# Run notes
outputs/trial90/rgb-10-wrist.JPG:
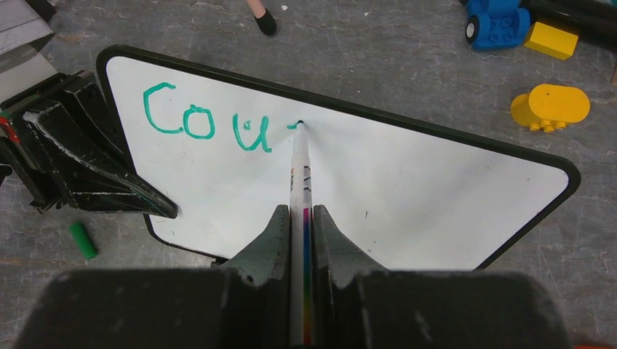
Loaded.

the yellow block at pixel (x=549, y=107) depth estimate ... 327 mm
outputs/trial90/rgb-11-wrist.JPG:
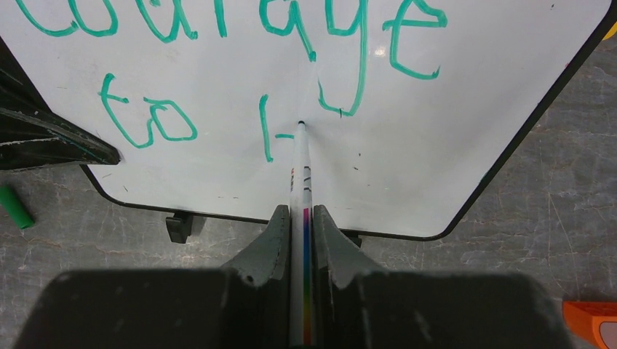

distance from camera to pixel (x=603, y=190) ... 296 mm
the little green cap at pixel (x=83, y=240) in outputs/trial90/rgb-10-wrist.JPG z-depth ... 343 mm
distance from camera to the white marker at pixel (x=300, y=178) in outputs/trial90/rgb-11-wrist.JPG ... 151 mm
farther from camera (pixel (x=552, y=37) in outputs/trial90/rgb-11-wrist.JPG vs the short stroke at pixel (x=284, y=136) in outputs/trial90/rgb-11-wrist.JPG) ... the short stroke at pixel (x=284, y=136) in outputs/trial90/rgb-11-wrist.JPG
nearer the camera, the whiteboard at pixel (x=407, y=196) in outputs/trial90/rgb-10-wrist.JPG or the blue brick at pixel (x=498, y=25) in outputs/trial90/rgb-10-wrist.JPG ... the whiteboard
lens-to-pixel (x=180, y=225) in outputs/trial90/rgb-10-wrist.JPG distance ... 298 mm
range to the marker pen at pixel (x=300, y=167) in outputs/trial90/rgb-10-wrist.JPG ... 158 mm
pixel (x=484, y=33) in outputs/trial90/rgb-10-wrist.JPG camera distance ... 340 mm
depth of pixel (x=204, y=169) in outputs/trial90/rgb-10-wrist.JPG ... 241 mm
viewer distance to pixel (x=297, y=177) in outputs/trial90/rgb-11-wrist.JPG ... 152 mm
